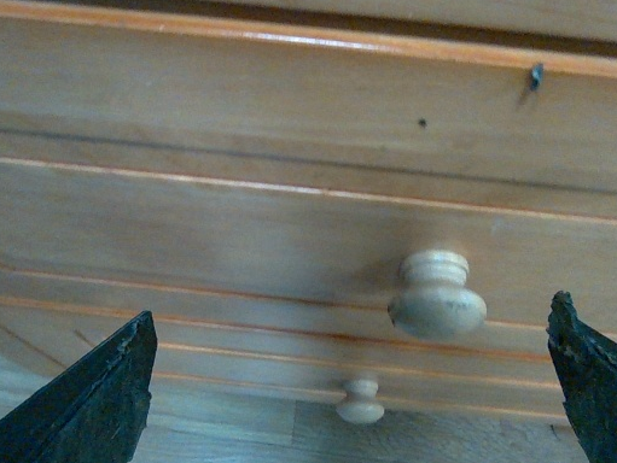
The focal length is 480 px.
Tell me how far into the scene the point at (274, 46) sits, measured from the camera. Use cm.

Roughly 7.2 cm.

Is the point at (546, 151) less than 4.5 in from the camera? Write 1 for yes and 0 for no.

1

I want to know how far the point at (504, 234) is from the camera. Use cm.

Roughly 11.2 cm.

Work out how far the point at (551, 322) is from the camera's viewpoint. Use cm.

Roughly 9.8 cm.

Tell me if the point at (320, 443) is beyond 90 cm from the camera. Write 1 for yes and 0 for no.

0

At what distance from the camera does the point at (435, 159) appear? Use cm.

Roughly 9.1 cm.

